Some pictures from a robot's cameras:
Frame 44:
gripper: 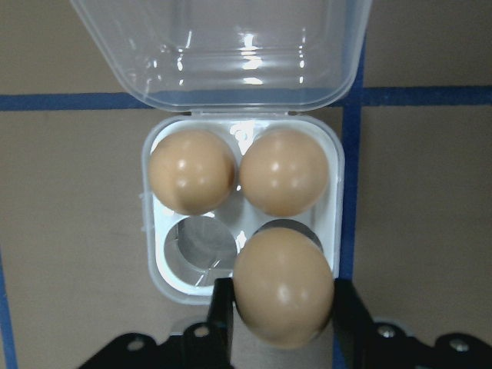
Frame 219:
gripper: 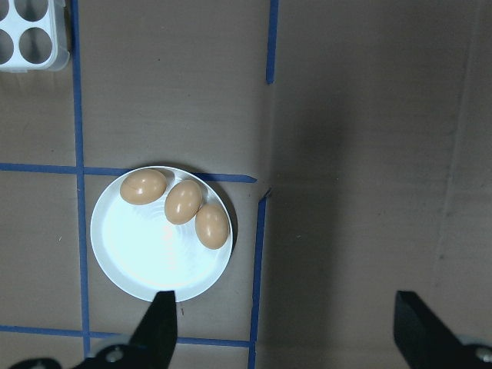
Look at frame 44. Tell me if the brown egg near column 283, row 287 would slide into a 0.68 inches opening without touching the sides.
No.

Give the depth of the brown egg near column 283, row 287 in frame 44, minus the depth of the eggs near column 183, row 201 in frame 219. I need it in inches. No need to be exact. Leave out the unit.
-11

